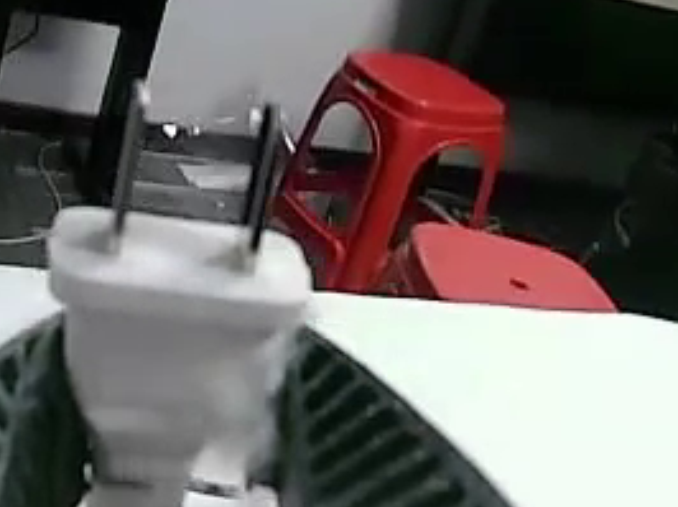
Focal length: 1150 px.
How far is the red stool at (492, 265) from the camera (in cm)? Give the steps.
Real size ≈ 26.9 cm
Opposite edges: (390, 257), (586, 274)
Size in pixels = √((586 − 390)² + (274 − 257)²) = 197 px
Distance from the camera = focal length × real size ÷ size in pixels = 1150 × 26.9 ÷ 197 = 157.0 cm
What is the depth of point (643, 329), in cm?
67.6
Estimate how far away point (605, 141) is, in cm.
259.8
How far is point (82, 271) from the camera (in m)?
0.111
